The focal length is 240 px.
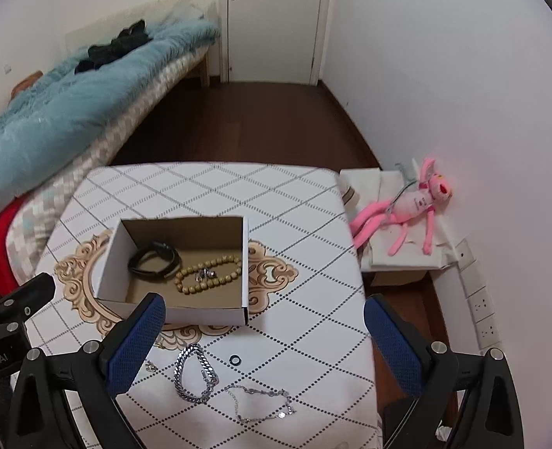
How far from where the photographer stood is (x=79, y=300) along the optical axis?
0.840ft

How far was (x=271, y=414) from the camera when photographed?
0.209 m

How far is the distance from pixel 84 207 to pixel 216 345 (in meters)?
0.373

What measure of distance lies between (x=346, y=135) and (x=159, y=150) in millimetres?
1173

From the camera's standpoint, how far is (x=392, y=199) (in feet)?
2.551

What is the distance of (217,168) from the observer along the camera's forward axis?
1.493 feet

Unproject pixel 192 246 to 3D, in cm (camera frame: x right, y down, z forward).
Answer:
(-11.8, 3.1, 32.7)

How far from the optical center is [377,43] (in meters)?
0.940

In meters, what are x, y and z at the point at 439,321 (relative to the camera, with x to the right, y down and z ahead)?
(0.581, 0.336, 0.649)

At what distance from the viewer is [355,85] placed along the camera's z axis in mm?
1321

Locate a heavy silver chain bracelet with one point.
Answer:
[194, 375]

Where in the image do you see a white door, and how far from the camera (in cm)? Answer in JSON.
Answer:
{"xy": [273, 20], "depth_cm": 151.9}

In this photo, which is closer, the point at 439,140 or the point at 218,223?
the point at 218,223

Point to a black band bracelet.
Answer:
(154, 262)

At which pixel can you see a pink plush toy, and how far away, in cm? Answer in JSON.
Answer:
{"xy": [405, 207], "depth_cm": 71.6}

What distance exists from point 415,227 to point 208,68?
6.791ft

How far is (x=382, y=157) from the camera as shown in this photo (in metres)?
1.112

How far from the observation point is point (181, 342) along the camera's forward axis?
0.252 meters

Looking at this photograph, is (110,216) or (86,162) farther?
(86,162)

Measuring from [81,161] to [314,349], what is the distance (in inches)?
25.87

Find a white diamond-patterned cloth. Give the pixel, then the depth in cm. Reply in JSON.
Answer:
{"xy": [304, 258], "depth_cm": 34.6}

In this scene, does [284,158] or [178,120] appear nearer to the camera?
[284,158]

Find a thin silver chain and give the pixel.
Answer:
(262, 404)
